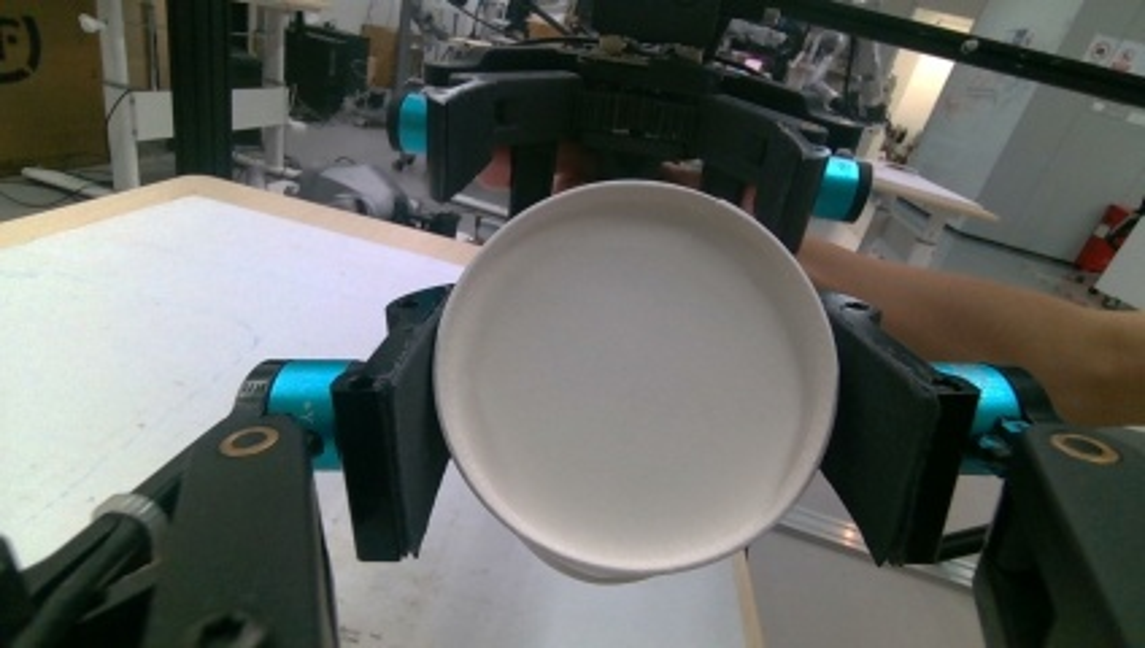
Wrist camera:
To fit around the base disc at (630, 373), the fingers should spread five centimetres.
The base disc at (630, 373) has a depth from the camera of eight centimetres.
